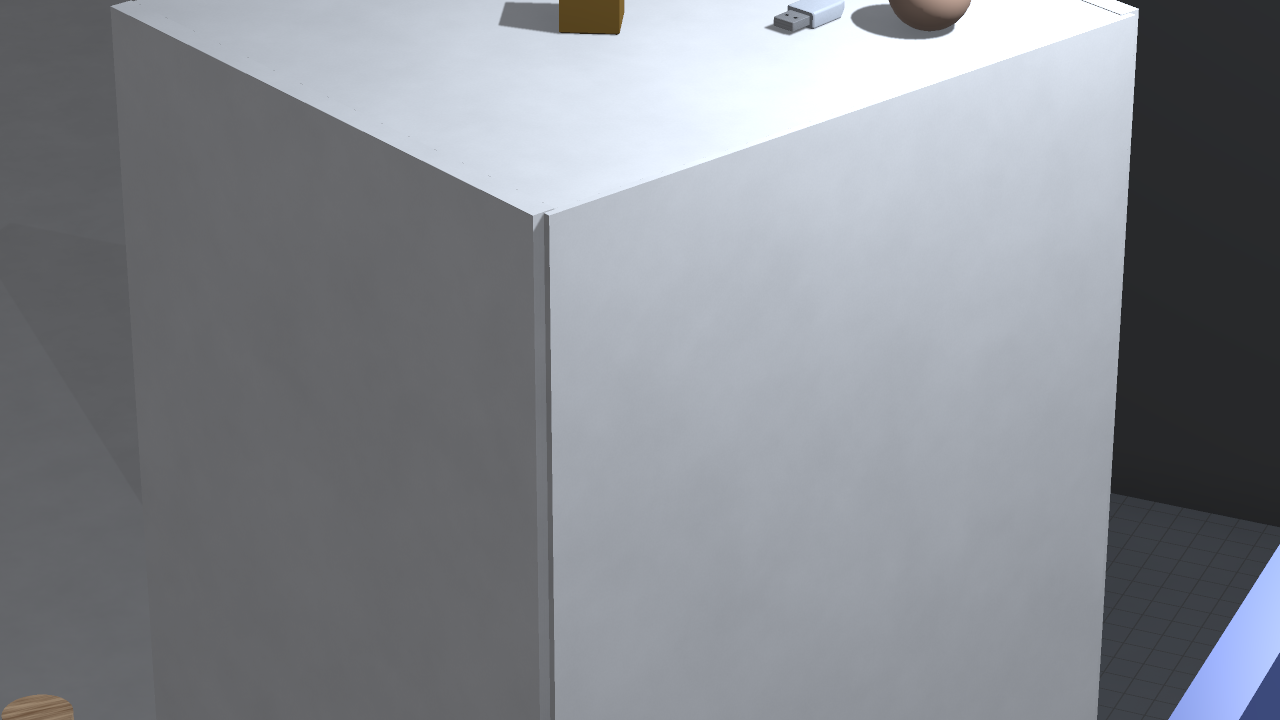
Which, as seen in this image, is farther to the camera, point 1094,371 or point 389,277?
point 1094,371

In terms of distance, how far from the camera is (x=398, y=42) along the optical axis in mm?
1814

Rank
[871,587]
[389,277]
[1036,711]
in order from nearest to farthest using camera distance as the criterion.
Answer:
[389,277]
[871,587]
[1036,711]

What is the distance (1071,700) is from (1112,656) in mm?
323

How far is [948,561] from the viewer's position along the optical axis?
189.2 centimetres

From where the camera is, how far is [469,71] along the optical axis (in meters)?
1.782

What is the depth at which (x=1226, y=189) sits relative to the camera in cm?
237.6

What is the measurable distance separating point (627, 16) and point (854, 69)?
12.2 centimetres

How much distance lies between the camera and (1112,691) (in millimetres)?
2278

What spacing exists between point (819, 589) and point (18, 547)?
7.539ft

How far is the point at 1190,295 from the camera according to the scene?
7.923ft

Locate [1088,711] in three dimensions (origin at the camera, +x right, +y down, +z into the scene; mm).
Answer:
(228, 179, 2009)

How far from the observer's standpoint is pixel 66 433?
13.925 ft

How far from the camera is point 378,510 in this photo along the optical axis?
180.0 cm

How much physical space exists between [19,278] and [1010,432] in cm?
285.7

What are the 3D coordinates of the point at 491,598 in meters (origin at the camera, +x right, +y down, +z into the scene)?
(-0.066, 0.106, 1.748)

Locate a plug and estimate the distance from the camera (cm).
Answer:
[809,14], 182.5 cm
